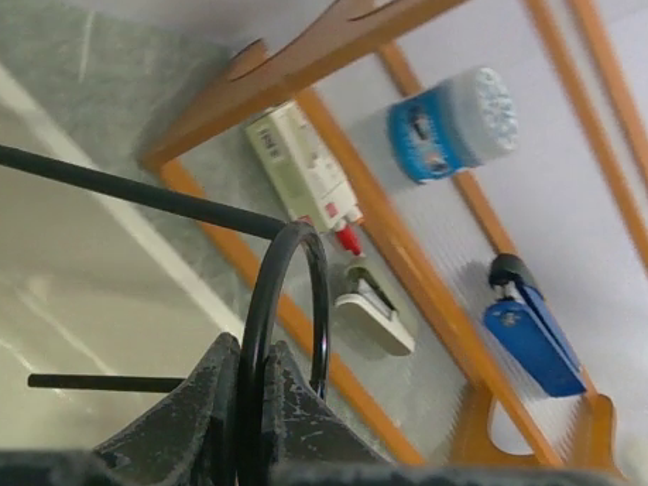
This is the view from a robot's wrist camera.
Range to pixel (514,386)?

I'd say 50.8 cm.

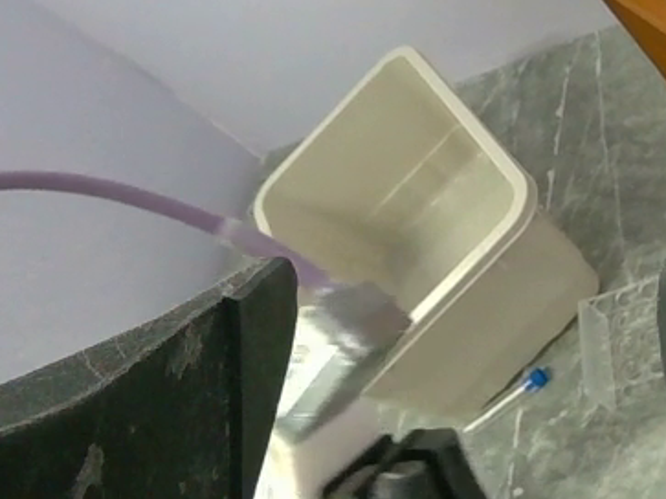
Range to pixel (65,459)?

I'd say 8.3 cm.

